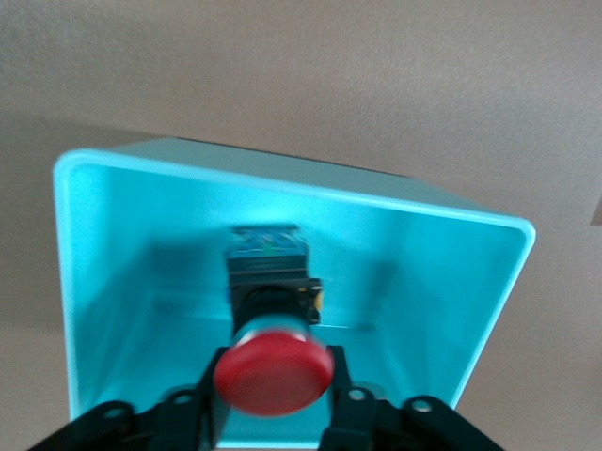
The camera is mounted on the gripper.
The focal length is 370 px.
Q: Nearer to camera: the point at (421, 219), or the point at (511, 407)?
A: The point at (421, 219)
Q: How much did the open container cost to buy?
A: The photo can't tell us what the container cost.
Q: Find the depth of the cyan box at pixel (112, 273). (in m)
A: 0.134 metres
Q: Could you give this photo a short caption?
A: A gripper holds a push button with a round red cap above an open bright blue bin.
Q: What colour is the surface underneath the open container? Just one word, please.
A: Beige
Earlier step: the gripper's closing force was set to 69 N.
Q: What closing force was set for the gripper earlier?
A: The gripper's closing force was set to 69 N.
